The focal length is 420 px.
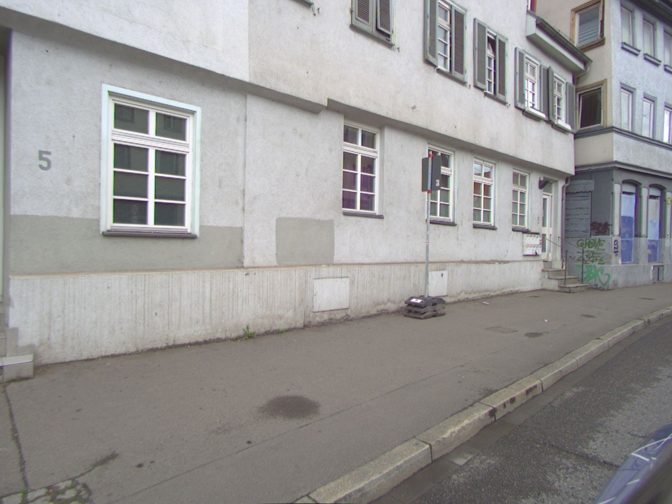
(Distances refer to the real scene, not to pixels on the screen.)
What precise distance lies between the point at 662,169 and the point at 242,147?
51.4 feet

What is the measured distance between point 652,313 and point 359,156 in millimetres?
6944

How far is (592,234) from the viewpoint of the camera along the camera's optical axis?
1435 centimetres

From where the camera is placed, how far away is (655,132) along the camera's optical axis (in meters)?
15.5

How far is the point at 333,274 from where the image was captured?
277 inches

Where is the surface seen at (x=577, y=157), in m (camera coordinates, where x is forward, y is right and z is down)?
(14.40, 8.00, -3.05)

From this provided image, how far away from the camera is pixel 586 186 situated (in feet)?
47.4

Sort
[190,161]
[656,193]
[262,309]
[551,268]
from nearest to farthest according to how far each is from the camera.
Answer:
1. [190,161]
2. [262,309]
3. [551,268]
4. [656,193]

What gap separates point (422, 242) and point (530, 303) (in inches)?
123

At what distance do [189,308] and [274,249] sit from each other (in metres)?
1.60

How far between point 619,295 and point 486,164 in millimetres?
5077

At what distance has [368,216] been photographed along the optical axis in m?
7.76

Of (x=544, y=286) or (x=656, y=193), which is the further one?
(x=656, y=193)

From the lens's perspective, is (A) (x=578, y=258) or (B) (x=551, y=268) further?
(A) (x=578, y=258)

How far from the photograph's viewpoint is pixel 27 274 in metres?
4.14

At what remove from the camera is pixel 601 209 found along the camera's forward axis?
1408 cm

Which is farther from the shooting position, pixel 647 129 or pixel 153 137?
pixel 647 129

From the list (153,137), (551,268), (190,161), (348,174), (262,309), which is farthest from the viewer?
(551,268)

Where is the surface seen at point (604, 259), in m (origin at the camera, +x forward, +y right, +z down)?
(14.04, 8.62, 0.22)

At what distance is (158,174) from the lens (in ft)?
17.0

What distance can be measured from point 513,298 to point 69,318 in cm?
942

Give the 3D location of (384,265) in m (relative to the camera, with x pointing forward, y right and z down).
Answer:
(7.95, 0.90, 0.24)

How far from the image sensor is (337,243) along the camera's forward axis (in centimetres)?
723
